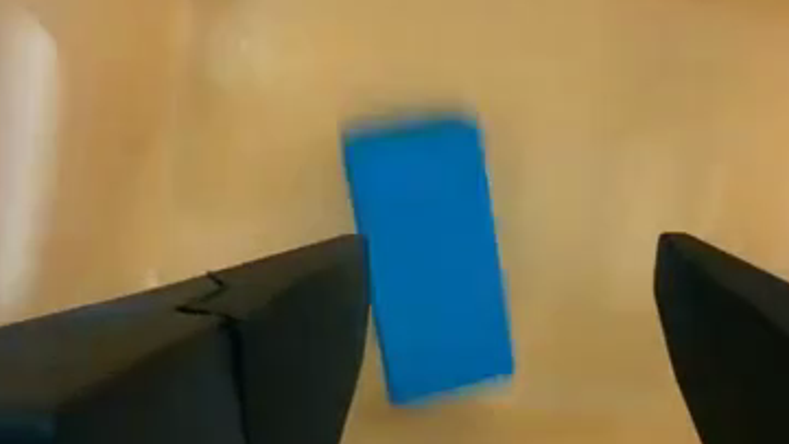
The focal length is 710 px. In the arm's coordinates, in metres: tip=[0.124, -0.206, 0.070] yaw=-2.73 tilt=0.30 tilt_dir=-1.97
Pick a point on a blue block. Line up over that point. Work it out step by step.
Blue block: pixel (429, 259)
Spot straight below the gripper: (441, 195)
Offset right in the image: about -0.003 m
Offset up in the image: about -0.015 m
Image right, in the arm's axes = (cos(yaw), sin(yaw)) = (cos(-2.73), sin(-2.73)) = (-0.916, -0.400)
Image up, in the arm's axes = (-sin(yaw), cos(yaw)) = (0.400, -0.916)
Move = offset right * image right + offset up * image up = -0.003 * (-0.916, -0.400) + (-0.015) * (0.400, -0.916) = (-0.003, 0.015) m
New position = tip + move = (0.124, -0.206) + (-0.003, 0.015) = (0.121, -0.191) m
Distance to move = sqrt((-0.003)^2 + 0.015^2) = 0.015 m
Lined up before moving (within 0.02 m)? 0.015 < 0.02, so yes
